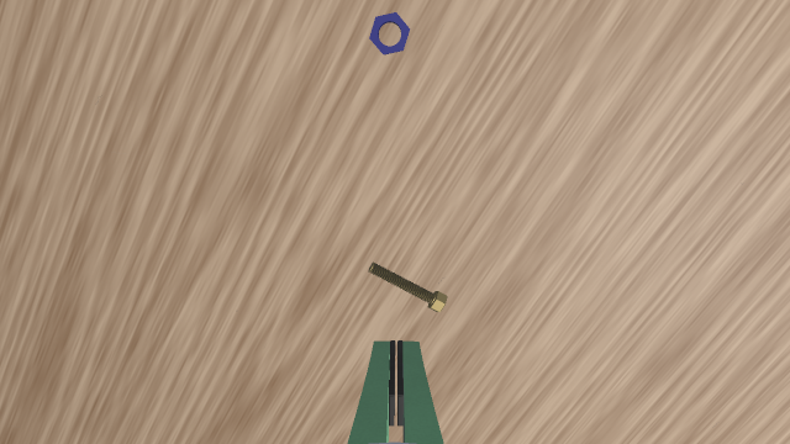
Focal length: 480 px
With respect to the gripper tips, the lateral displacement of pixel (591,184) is 8 cm right.
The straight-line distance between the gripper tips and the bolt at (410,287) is 3 cm.
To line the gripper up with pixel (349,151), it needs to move 2 cm left.
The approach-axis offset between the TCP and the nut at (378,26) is 3 cm.
